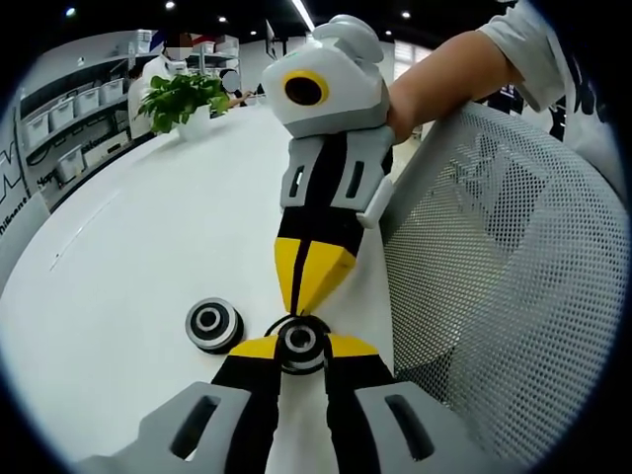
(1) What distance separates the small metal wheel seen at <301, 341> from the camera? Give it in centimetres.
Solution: 12.5
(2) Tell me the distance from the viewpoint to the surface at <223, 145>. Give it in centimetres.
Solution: 51.6
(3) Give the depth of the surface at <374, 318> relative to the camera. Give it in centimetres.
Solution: 15.5
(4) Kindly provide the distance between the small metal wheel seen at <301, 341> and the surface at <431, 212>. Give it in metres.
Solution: 0.180
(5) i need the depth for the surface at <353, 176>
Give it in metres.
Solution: 0.122
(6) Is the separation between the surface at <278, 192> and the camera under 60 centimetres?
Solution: Yes
